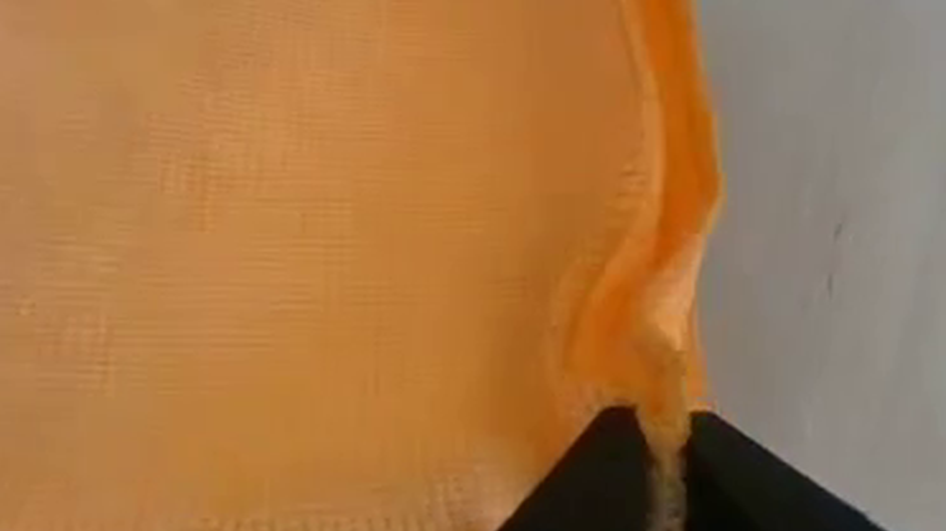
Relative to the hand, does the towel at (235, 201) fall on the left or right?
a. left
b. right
a. left

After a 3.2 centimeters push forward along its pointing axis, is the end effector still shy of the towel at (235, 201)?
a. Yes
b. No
a. Yes

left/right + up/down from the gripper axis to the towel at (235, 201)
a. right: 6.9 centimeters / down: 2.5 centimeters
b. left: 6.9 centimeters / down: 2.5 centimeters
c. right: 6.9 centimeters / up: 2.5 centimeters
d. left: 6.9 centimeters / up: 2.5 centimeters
d. left: 6.9 centimeters / up: 2.5 centimeters

